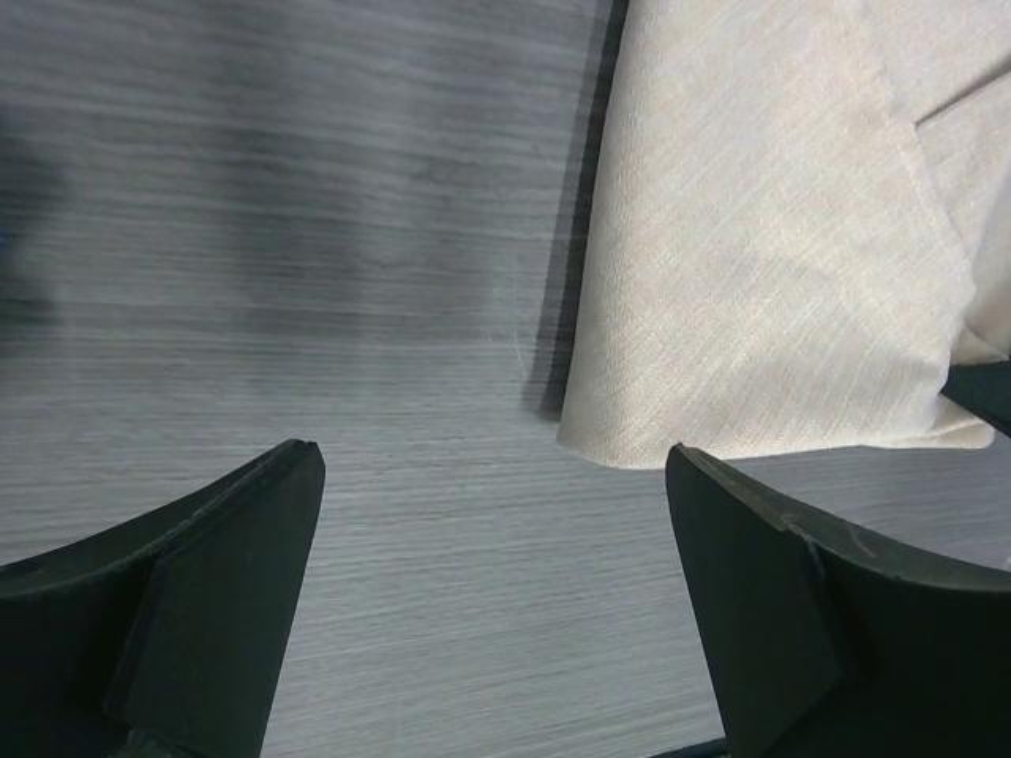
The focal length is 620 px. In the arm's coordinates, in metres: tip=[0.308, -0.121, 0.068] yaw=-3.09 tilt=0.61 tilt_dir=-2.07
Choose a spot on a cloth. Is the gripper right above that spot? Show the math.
Cloth: pixel (798, 259)
Spot straight below the gripper: (435, 383)
Error right in the picture ≈ 0.136 m
Error up in the picture ≈ 0.032 m
Picture right, in the arm's axes = (cos(yaw), sin(yaw)) = (cos(-3.09), sin(-3.09)) = (-0.999, -0.052)
Picture up, in the arm's axes = (-sin(yaw), cos(yaw)) = (0.052, -0.999)
Move = error right * picture right + error up * picture up = 0.136 * (-0.999, -0.052) + 0.032 * (0.052, -0.999) = (-0.134, -0.039) m
Target = tip + move = (0.308, -0.121) + (-0.134, -0.039) = (0.174, -0.160) m
Length of the move = sqrt((-0.134)^2 + (-0.039)^2) = 0.140 m
Lined up (within 0.02 m)? 0.140 >= 0.02, so no
